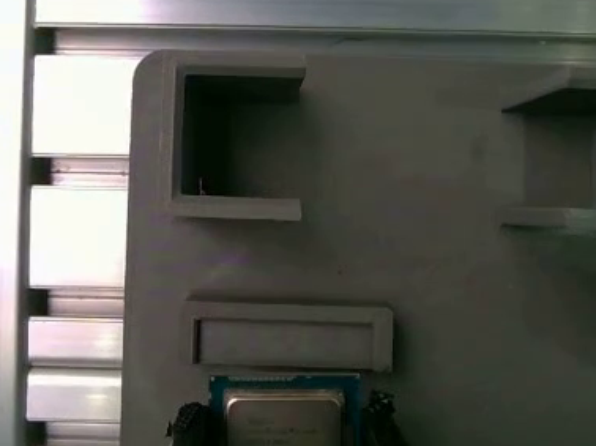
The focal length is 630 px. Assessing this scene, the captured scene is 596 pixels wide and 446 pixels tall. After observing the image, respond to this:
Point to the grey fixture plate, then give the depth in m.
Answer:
[454,301], 0.188 m

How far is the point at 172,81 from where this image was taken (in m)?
0.142

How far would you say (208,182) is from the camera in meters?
0.181

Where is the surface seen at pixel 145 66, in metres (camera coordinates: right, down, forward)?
(-0.045, -0.047, 0.181)

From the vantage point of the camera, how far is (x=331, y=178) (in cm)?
18.4

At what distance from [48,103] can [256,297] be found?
0.087 meters

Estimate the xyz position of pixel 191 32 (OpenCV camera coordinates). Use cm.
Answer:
(-3.3, -5.9, 18.7)

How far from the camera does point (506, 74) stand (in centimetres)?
18.7

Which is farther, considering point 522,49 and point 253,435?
point 522,49

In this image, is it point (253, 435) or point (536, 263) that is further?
point (536, 263)

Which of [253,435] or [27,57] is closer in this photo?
[253,435]

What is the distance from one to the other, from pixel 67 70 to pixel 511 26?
0.137 m

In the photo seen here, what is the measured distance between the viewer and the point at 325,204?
0.604 feet

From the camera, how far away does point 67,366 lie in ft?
0.622

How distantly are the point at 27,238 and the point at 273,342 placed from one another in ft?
0.268

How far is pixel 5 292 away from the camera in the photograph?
0.610 ft

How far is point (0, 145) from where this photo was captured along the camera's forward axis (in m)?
0.184

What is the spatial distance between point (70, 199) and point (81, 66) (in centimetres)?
4.1
